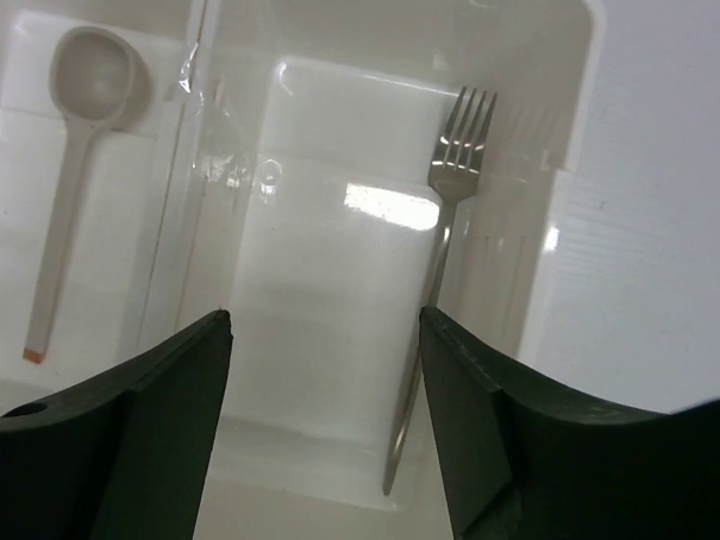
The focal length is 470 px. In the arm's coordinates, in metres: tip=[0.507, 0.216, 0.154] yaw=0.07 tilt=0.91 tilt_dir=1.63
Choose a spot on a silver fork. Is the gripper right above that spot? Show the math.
Silver fork: at (439, 268)
Spot straight below the gripper: (329, 301)
Offset right in the image ≈ 0.059 m
Offset up in the image ≈ 0.018 m
Image right, in the arm's axes = (cos(yaw), sin(yaw)) = (cos(0.07), sin(0.07)) = (0.998, 0.070)
Image up, in the arm's axes = (-sin(yaw), cos(yaw)) = (-0.070, 0.998)
Move = offset right × image right + offset up × image up = 0.059 × (0.998, 0.070) + 0.018 × (-0.070, 0.998) = (0.058, 0.022) m
New position = tip + move = (0.507, 0.216) + (0.058, 0.022) = (0.565, 0.238) m
Length of the move = √(0.058² + 0.022²) = 0.062 m
Lined up (within 0.02 m)? 0.062 ≥ 0.02, so no
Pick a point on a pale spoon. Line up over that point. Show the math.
Pale spoon: at (76, 148)
Spot straight below the gripper: (329, 301)
Offset right in the image ≈ -0.135 m
Offset up in the image ≈ 0.084 m
Image right, in the arm's axes = (cos(yaw), sin(yaw)) = (cos(0.07), sin(0.07)) = (0.998, 0.070)
Image up, in the arm's axes = (-sin(yaw), cos(yaw)) = (-0.070, 0.998)
Move = offset right × image right + offset up × image up = -0.135 × (0.998, 0.070) + 0.084 × (-0.070, 0.998) = (-0.141, 0.074) m
New position = tip + move = (0.507, 0.216) + (-0.141, 0.074) = (0.366, 0.290) m
Length of the move = √((-0.141)² + 0.074²) = 0.159 m
Already lined up (within 0.02 m)? 0.159 ≥ 0.02, so no
